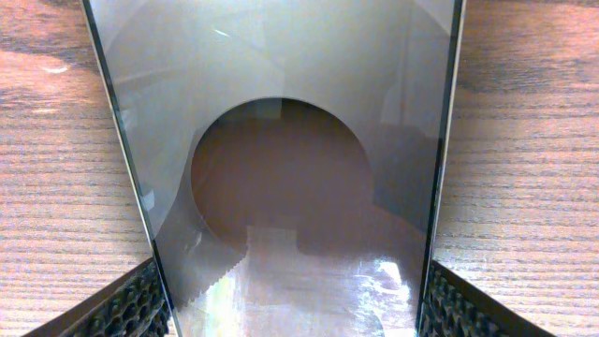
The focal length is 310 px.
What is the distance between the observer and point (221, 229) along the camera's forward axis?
0.088 meters

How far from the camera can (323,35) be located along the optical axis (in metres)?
0.068

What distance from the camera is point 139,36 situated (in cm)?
7.0

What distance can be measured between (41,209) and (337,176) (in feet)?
0.295

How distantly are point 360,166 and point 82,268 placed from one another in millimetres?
96

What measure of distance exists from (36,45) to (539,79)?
0.403ft

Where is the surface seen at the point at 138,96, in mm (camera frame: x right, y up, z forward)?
(-41, 18, 76)

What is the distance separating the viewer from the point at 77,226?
94mm

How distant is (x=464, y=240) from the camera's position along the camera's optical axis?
9.0 centimetres

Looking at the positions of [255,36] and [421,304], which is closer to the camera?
[255,36]

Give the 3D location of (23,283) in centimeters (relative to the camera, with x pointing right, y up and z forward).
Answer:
(-9.5, -3.9, 10.3)

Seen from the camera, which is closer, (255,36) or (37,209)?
(255,36)

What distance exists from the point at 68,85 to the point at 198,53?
3.7 cm

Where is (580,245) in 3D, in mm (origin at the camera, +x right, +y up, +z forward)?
(83, -23, 90)

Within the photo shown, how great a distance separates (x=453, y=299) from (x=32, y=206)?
122mm

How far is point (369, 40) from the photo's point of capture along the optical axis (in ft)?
0.225

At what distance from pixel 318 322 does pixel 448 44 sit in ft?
0.290

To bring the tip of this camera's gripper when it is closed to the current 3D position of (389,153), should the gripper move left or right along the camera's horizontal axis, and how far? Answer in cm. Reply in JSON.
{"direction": "right", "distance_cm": 2.4}

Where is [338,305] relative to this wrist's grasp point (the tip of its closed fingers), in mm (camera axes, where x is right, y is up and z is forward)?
(12, -9, 1)

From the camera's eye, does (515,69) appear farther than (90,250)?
No

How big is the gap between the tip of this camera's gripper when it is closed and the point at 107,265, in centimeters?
6.3

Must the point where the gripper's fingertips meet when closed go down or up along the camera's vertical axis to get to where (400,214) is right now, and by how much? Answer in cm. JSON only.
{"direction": "up", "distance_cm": 2.1}

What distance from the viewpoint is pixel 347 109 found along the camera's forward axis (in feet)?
0.244

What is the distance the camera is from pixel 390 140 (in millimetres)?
77

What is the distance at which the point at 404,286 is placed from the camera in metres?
0.094
